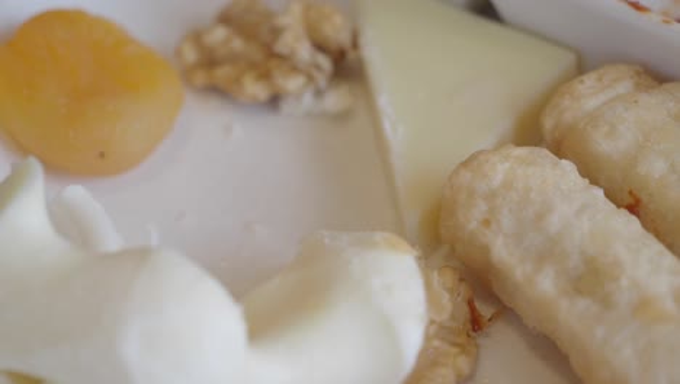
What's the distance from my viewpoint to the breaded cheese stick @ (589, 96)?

roughly 0.260 metres

